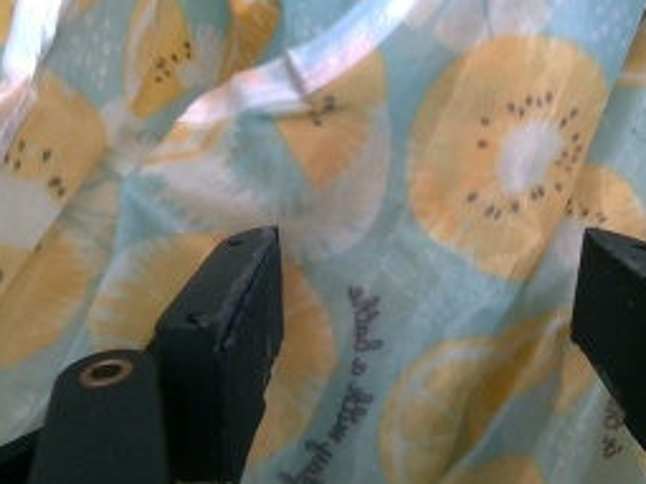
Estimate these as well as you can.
Q: does the camera sit more than 40 centimetres from the spot at pixel 611,125
A: nope
Q: What's the distance to the spot at pixel 639,120 from the camera position? Use centimeters.
A: approximately 15.8 centimetres
Q: I wonder if the spot at pixel 165,335 is further away from the camera than the spot at pixel 401,221.
A: nope
Q: Give the depth of the spot at pixel 64,416 relative to the camera. Use centimeters.
A: approximately 6.6 centimetres
Q: Find the distance between the spot at pixel 110,368 and the camera. Use centimeters.
A: approximately 7.5 centimetres
